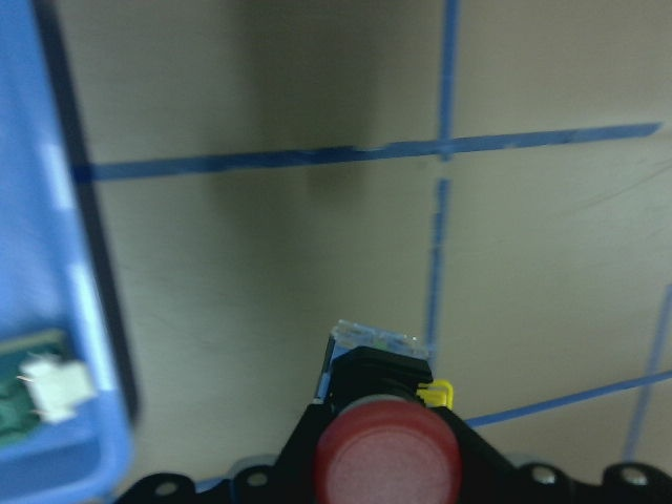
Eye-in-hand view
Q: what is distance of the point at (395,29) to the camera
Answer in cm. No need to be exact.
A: 29 cm
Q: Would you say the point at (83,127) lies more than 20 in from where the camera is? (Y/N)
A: N
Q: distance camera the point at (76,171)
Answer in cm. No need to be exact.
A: 27 cm
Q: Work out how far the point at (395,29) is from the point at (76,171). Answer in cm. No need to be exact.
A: 20 cm
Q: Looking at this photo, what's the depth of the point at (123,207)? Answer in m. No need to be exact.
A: 0.28 m
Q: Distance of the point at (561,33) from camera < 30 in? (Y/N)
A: Y
